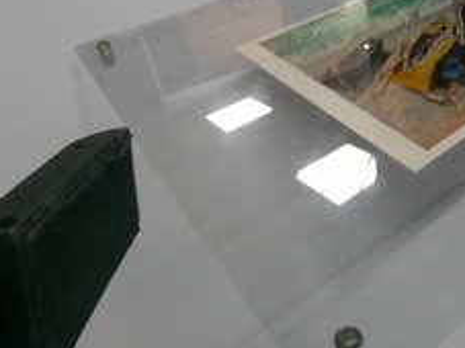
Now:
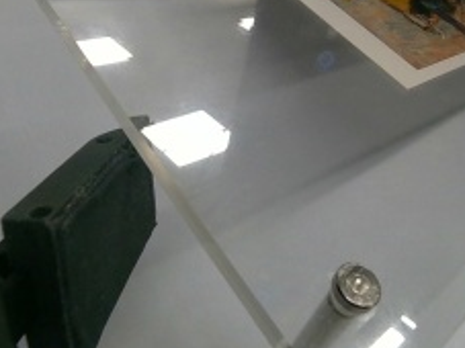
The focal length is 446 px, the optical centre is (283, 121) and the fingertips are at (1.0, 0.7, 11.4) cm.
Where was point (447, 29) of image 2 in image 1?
out of view
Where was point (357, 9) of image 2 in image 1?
[379, 105]
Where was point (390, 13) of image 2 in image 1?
[409, 98]
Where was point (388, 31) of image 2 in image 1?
[404, 119]
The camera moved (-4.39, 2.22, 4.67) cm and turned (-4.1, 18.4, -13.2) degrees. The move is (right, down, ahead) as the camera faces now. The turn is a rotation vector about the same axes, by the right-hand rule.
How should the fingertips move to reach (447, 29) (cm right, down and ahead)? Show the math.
Same point in image 1: out of view, so can't triangulate
Depth: about 17.3 cm
Right of the camera = (x - centre x) * depth / focal length = (447 - 283) * 17.3 / 446 = 6.4 cm
Down from the camera = (y - centre y) * depth / focal length = (29 - 121) * 17.3 / 446 = -3.6 cm
Offset = (right, down, depth) - fingertips = (6.4, -3.6, 17.3) - (1.0, 0.7, 11.4) = (5.4, -4.3, 5.9) cm
Between the fingers? no
